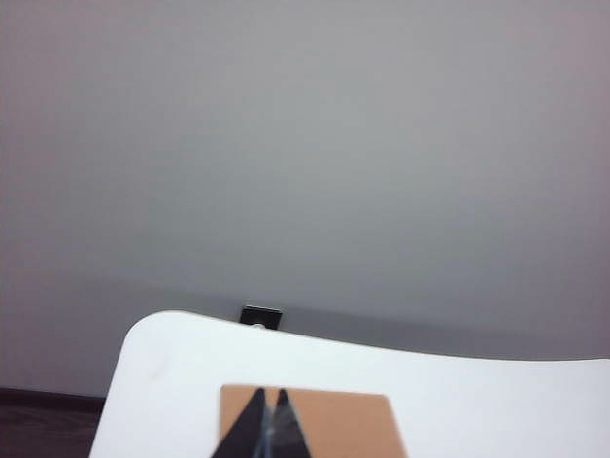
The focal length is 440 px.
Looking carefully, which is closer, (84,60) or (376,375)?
(376,375)

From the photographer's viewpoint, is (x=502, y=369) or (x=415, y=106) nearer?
(x=502, y=369)

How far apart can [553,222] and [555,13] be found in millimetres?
407

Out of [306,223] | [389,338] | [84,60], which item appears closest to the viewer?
[84,60]

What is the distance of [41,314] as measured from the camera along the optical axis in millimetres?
953

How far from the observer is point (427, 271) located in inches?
37.52

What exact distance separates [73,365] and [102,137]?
593 mm

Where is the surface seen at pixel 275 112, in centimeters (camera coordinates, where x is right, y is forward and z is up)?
(-4.9, 73.9, 19.5)

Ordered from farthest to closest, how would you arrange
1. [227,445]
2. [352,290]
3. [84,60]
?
1. [352,290]
2. [84,60]
3. [227,445]

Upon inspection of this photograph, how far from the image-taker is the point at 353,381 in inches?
19.64

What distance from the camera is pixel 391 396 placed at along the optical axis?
496 millimetres

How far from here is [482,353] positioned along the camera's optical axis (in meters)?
1.106

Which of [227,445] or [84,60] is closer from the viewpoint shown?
[227,445]

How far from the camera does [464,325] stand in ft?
3.434

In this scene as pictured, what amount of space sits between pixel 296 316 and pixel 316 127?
447 mm

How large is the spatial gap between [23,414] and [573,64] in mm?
1405

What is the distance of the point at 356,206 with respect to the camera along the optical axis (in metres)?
0.852

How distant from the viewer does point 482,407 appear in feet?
1.693

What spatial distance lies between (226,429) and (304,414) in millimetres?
79

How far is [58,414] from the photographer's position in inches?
44.28

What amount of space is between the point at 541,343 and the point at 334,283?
1.876 feet

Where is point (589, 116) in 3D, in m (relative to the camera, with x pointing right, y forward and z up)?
(0.503, 0.777, 0.200)

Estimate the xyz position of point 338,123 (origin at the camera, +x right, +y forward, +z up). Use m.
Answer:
(0.058, 0.756, 0.182)
